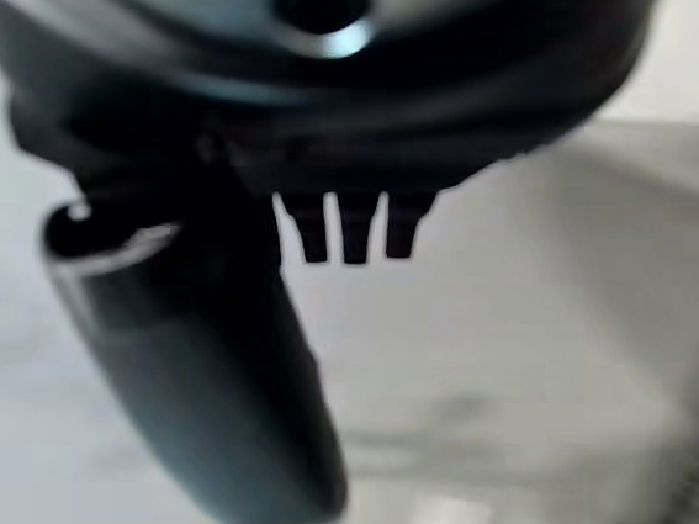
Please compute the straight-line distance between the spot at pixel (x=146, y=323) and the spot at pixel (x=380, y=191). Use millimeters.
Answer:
About 55 mm apart.
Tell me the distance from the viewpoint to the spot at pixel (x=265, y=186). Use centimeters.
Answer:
Close to 7.7 cm.
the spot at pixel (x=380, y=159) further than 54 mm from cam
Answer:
yep
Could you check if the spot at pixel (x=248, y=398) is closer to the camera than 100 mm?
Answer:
yep
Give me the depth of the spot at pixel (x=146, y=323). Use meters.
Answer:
0.068 m, roughly.
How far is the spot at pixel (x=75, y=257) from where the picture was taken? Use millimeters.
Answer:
Roughly 97 mm from the viewpoint.
